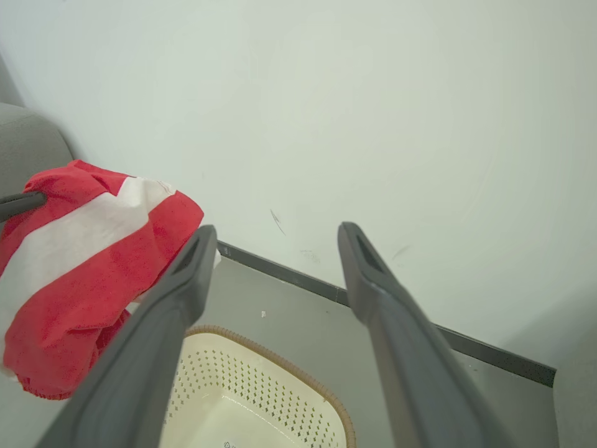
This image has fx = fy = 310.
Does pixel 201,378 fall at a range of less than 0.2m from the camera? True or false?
false

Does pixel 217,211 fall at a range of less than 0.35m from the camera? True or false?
false

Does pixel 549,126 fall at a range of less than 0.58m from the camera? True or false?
true

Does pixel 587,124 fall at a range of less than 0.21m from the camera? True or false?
false

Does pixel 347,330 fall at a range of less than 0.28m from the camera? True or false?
false

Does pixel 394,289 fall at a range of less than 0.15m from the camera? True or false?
true

